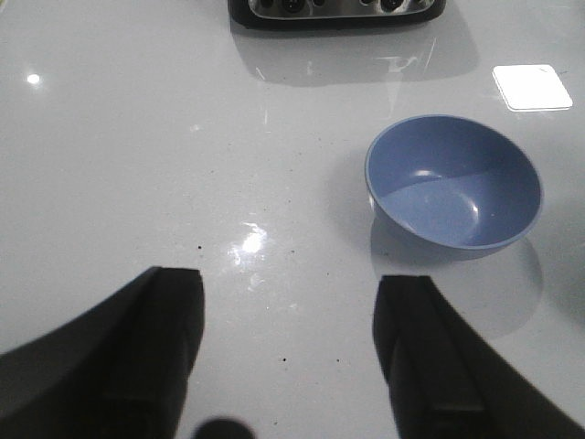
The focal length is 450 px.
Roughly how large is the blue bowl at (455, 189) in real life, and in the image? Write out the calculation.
Actual size ≈ 13.1 cm
Opposite edges: (367, 158), (538, 213)
Size in the image = √((538 − 367)² + (213 − 158)²) = 180 px
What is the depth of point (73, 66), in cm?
52.2
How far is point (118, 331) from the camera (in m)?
0.085
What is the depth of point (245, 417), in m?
0.297
